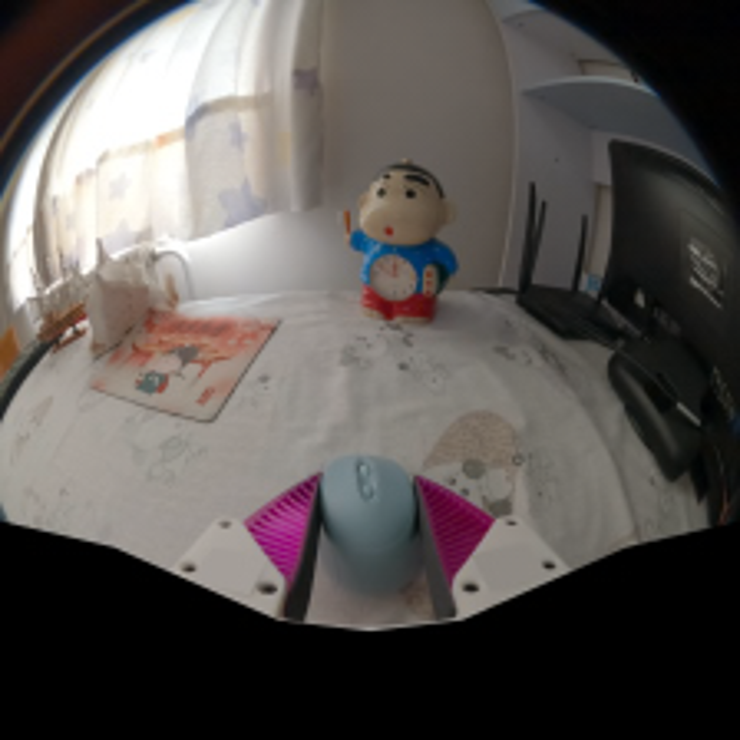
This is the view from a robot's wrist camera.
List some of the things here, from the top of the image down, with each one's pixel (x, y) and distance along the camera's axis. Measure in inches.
- cartoon figure clock: [404, 265], 13.7 in
- orange mouse pad: [176, 365], 12.1 in

